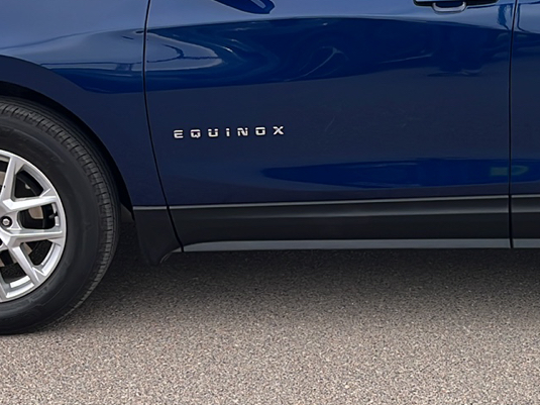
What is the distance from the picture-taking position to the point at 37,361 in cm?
446

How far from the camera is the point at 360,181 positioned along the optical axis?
4.33 meters

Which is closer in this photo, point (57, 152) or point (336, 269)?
point (57, 152)

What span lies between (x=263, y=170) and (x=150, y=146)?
1.19 ft

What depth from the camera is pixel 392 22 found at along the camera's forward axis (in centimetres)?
418

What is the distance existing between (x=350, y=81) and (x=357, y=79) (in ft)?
0.08

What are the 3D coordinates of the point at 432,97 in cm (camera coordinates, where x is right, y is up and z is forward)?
(50, 33, 419)

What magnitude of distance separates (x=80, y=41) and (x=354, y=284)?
4.55ft

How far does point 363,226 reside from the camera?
14.4 feet

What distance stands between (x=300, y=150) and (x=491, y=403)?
39.6 inches

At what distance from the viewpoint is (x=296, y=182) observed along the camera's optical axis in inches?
172

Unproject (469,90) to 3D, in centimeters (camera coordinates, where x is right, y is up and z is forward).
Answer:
(62, 35, 416)

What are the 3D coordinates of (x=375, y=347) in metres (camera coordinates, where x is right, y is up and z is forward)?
(0.34, -0.47, 4.41)

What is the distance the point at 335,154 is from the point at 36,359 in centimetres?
115

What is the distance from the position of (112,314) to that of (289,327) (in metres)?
0.63

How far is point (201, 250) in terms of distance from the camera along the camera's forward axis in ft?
14.9

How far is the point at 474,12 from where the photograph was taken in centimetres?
414

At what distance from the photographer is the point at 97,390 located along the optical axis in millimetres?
4211

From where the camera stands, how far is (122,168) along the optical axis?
444 centimetres

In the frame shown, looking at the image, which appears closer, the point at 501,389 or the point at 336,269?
the point at 501,389
